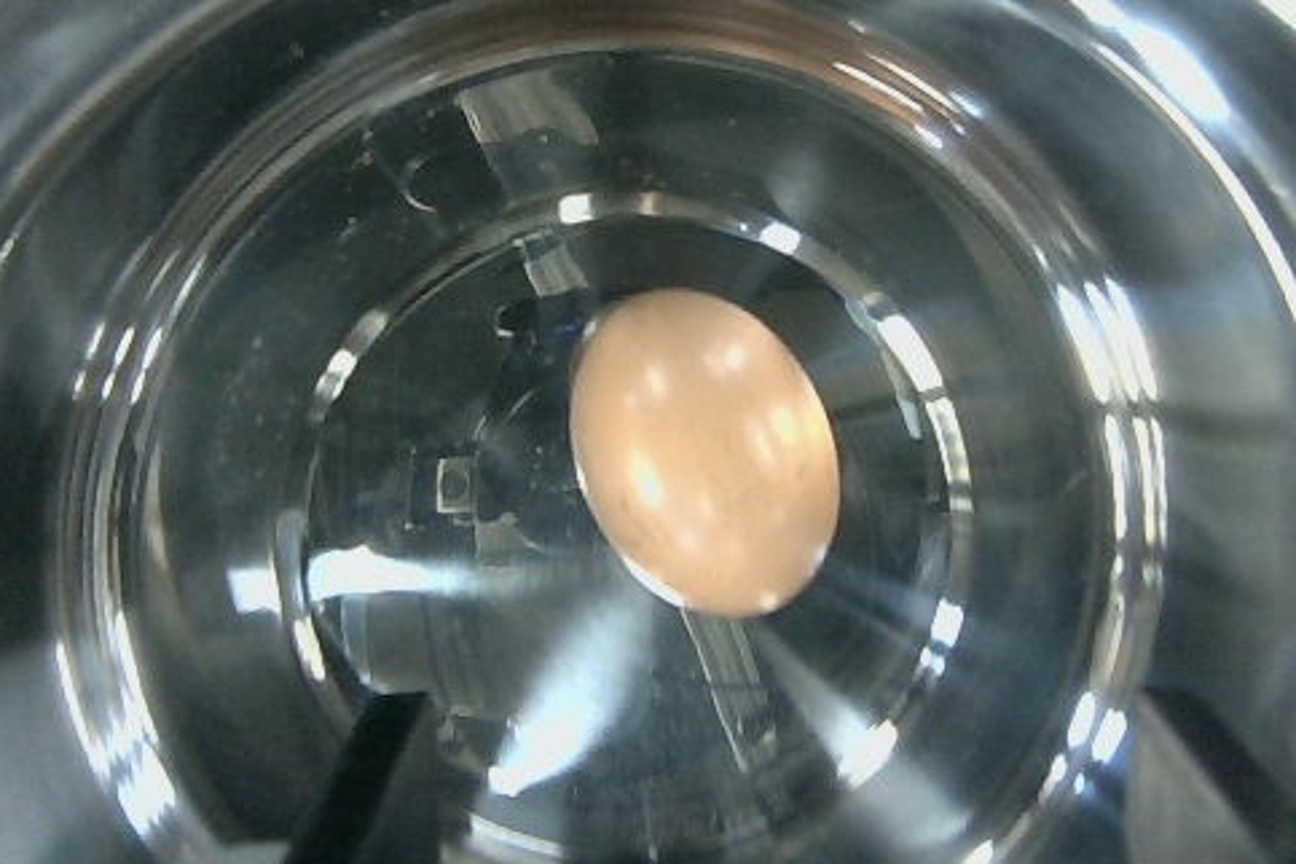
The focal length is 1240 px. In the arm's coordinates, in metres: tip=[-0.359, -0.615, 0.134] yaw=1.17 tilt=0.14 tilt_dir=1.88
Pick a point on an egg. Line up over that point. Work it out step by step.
Egg: pixel (707, 454)
Going straight down, the gripper lands at: (703, 574)
Gap right in the image: about 0.001 m
Gap up in the image: about 0.023 m
Image right, in the arm's axes = (cos(yaw), sin(yaw)) = (cos(1.17), sin(1.17)) = (0.390, 0.921)
Image up, in the arm's axes = (-sin(yaw), cos(yaw)) = (-0.921, 0.390)
Move = gap right * image right + gap up * image up = 0.001 * (0.390, 0.921) + 0.023 * (-0.921, 0.390) = (-0.021, 0.010) m
Goal = tip + move = (-0.359, -0.615) + (-0.021, 0.010) = (-0.380, -0.605) m
Distance to move = sqrt((-0.021)^2 + 0.010^2) = 0.023 m
Already lined up (within 0.02 m)? 0.023 >= 0.02, so no
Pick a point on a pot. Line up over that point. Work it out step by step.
Pot: pixel (210, 44)
Going straight down, the gripper lands at: (703, 574)
Gap right in the image: about -0.073 m
Gap up in the image: about 0.090 m
Image right, in the arm's axes = (cos(yaw), sin(yaw)) = (cos(1.17), sin(1.17)) = (0.390, 0.921)
Image up, in the arm's axes = (-sin(yaw), cos(yaw)) = (-0.921, 0.390)
Move = gap right * image right + gap up * image up = -0.073 * (0.390, 0.921) + 0.090 * (-0.921, 0.390) = (-0.111, -0.032) m
Goal = tip + move = (-0.359, -0.615) + (-0.111, -0.032) = (-0.470, -0.647) m
Distance to move = sqrt((-0.111)^2 + (-0.032)^2) = 0.116 m
Already lined up (within 0.02 m)? 0.116 >= 0.02, so no
